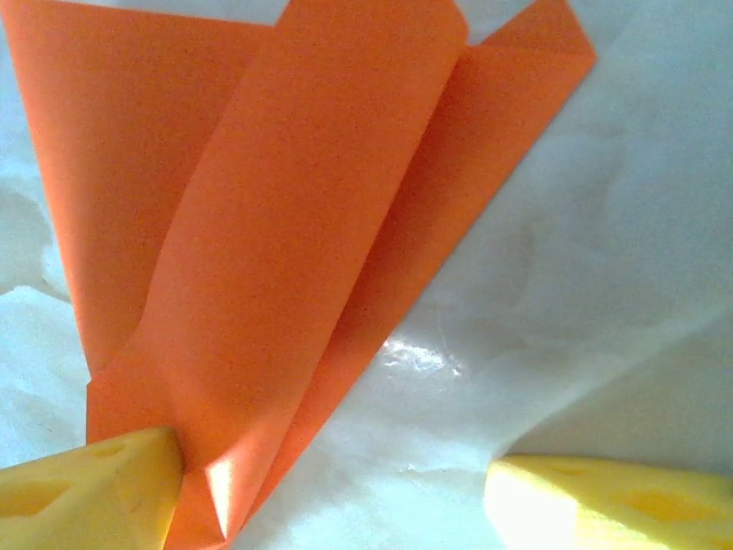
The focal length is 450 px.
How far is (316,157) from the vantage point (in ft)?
0.22

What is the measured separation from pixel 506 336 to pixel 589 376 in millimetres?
14

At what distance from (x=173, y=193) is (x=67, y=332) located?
2.08 inches

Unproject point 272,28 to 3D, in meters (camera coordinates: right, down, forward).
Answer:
(-0.013, -0.036, 0.064)

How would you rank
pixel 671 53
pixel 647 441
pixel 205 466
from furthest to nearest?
pixel 205 466 → pixel 647 441 → pixel 671 53

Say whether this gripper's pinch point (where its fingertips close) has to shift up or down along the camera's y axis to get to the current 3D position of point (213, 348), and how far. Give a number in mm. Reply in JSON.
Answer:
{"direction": "up", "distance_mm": 23}

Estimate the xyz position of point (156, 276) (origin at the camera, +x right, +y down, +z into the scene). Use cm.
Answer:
(-3.9, -0.1, 8.2)

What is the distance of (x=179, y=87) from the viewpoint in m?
0.07

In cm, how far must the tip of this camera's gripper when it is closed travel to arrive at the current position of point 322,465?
1.2

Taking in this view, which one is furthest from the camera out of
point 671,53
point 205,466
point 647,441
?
point 205,466

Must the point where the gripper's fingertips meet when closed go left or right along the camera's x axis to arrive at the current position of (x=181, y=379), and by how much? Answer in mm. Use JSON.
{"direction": "left", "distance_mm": 36}

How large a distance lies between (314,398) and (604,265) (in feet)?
0.18

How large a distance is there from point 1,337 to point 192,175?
3.16 inches

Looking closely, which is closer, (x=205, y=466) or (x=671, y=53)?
(x=671, y=53)

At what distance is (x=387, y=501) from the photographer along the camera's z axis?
9.6 centimetres

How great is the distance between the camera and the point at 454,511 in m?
0.09

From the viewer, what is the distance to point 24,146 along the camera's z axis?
0.283 ft

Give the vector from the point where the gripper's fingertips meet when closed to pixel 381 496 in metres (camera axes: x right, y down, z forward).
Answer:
(0.003, 0.011, 0.002)

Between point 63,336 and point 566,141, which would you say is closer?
point 566,141

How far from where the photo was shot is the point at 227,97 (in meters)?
0.07

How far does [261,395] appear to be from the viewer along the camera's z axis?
83 mm

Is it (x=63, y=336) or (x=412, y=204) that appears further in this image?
(x=63, y=336)

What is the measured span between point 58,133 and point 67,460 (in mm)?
57

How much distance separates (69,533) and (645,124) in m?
0.09

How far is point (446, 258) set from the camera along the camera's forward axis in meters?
0.07

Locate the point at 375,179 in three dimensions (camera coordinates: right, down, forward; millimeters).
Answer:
(1, -14, 65)

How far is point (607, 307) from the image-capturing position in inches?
2.60
